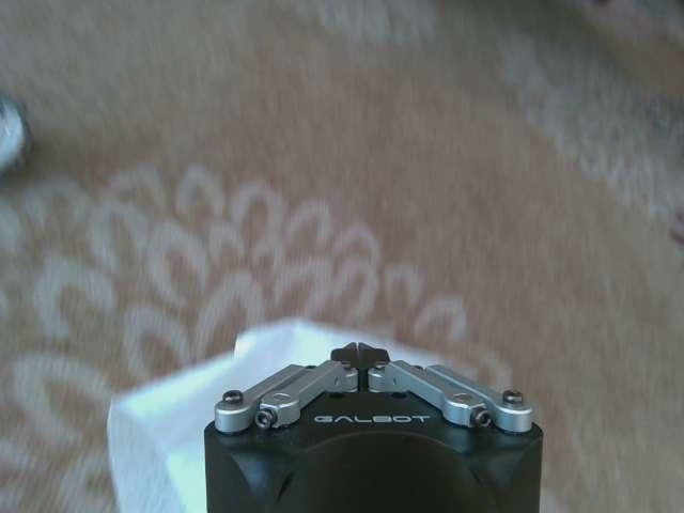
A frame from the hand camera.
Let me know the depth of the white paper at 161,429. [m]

Roughly 0.194 m

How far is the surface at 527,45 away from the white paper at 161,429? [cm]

Roughly 80.9 cm

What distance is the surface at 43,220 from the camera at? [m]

Roughly 0.257 m

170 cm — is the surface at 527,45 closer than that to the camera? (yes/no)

Yes

